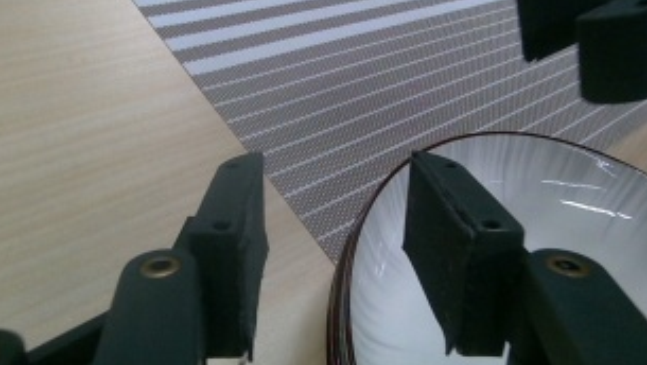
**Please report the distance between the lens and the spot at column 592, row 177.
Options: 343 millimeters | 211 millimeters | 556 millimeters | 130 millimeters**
211 millimeters

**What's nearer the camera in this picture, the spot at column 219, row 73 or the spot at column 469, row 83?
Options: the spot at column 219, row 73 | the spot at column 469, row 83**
the spot at column 219, row 73

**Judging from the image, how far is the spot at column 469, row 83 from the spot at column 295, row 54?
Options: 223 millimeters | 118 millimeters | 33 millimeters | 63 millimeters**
118 millimeters

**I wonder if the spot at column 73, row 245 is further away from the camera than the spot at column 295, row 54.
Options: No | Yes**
No

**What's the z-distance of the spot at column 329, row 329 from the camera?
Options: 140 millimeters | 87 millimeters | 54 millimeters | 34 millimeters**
140 millimeters

